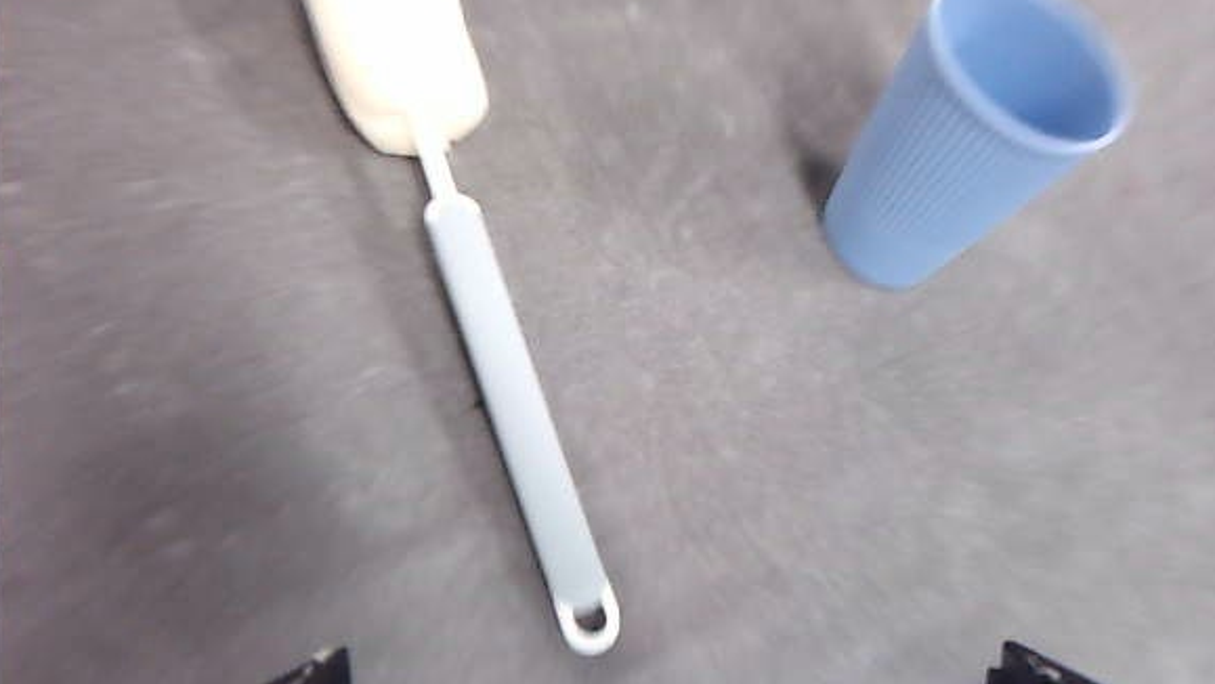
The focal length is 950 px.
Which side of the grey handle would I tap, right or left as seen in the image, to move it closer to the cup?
Left.
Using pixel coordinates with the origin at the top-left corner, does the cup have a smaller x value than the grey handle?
No.
